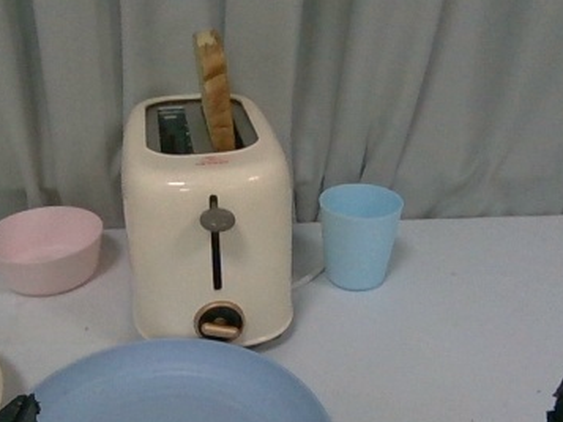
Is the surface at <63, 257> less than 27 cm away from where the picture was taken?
No.

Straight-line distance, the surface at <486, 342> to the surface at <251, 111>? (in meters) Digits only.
0.285

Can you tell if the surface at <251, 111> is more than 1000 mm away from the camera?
No.

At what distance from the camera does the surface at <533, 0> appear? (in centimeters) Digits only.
62.8

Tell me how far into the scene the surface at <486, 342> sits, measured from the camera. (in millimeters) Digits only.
541

